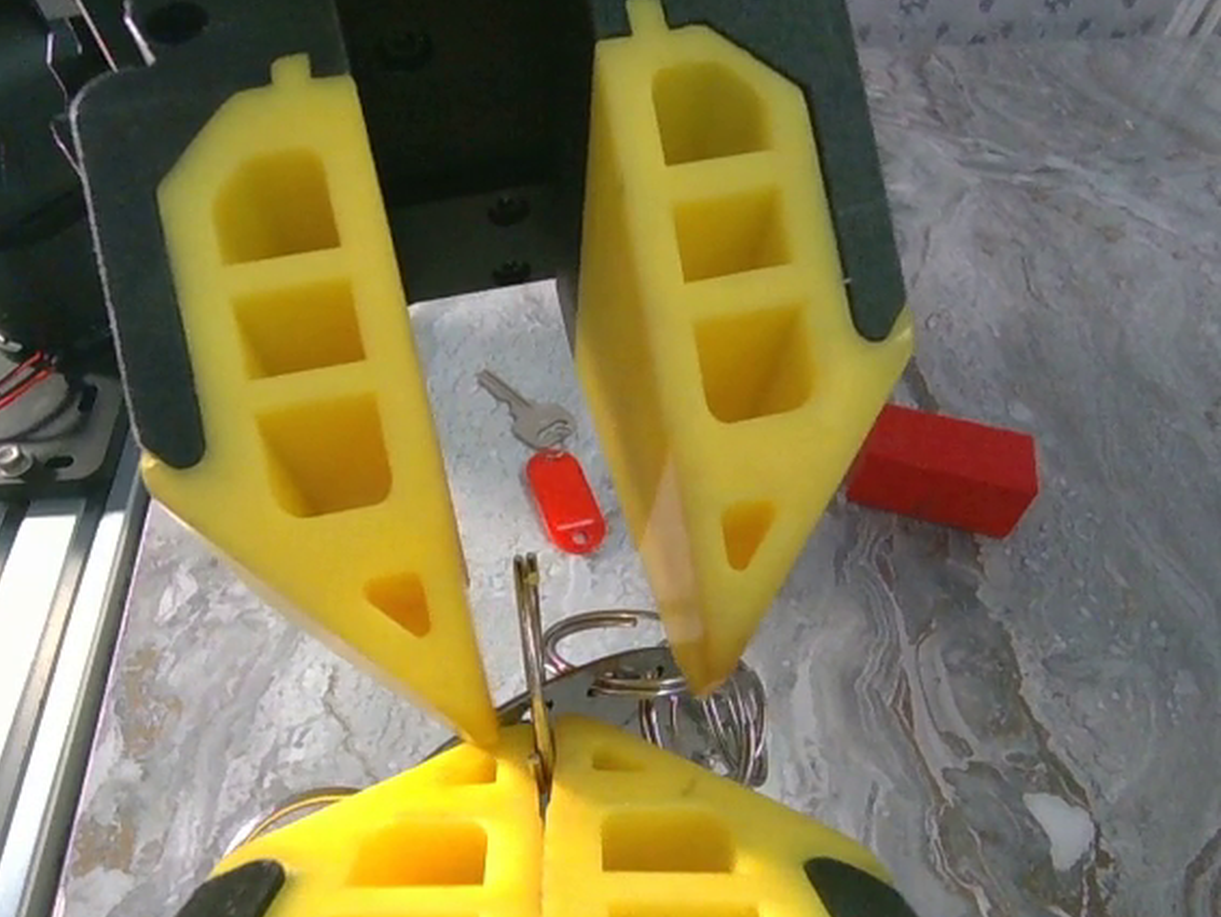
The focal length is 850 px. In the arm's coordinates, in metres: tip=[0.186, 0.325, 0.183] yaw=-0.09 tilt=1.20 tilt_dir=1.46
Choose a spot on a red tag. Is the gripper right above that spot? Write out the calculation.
Red tag: pixel (561, 493)
Going straight down, the gripper lands: below the picture
Gap right in the picture ≈ 0.017 m
Gap up in the picture ≈ 0.172 m
Picture right, in the arm's axes = (cos(yaw), sin(yaw)) = (cos(-0.09), sin(-0.09)) = (0.996, -0.090)
Picture up, in the arm's axes = (-sin(yaw), cos(yaw)) = (0.090, 0.996)
Move = gap right * picture right + gap up * picture up = 0.017 * (0.996, -0.090) + 0.172 * (0.090, 0.996) = (0.032, 0.170) m
New position = tip + move = (0.186, 0.325) + (0.032, 0.170) = (0.218, 0.495) m
Distance to move = sqrt(0.032^2 + 0.170^2) = 0.173 m
Lined up (within 0.02 m)? 0.173 >= 0.02, so no
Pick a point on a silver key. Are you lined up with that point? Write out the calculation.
Silver key: pixel (542, 426)
Going straight down, the gripper lands: below the picture
Gap right in the picture ≈ 0.010 m
Gap up in the picture ≈ 0.212 m
Picture right, in the arm's axes = (cos(yaw), sin(yaw)) = (cos(-0.09), sin(-0.09)) = (0.996, -0.090)
Picture up, in the arm's axes = (-sin(yaw), cos(yaw)) = (0.090, 0.996)
Move = gap right * picture right + gap up * picture up = 0.010 * (0.996, -0.090) + 0.212 * (0.090, 0.996) = (0.029, 0.210) m
New position = tip + move = (0.186, 0.325) + (0.029, 0.210) = (0.215, 0.535) m
Distance to move = sqrt(0.029^2 + 0.210^2) = 0.212 m
Lined up (within 0.02 m)? 0.212 >= 0.02, so no
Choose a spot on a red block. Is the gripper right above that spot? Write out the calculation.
Red block: pixel (935, 469)
Going straight down, the gripper lands: below the picture
Gap right in the picture ≈ 0.150 m
Gap up in the picture ≈ 0.162 m
Picture right, in the arm's axes = (cos(yaw), sin(yaw)) = (cos(-0.09), sin(-0.09)) = (0.996, -0.090)
Picture up, in the arm's axes = (-sin(yaw), cos(yaw)) = (0.090, 0.996)
Move = gap right * picture right + gap up * picture up = 0.150 * (0.996, -0.090) + 0.162 * (0.090, 0.996) = (0.164, 0.148) m
New position = tip + move = (0.186, 0.325) + (0.164, 0.148) = (0.350, 0.473) m
Distance to move = sqrt(0.164^2 + 0.148^2) = 0.221 m
Lined up (within 0.02 m)? 0.221 >= 0.02, so no
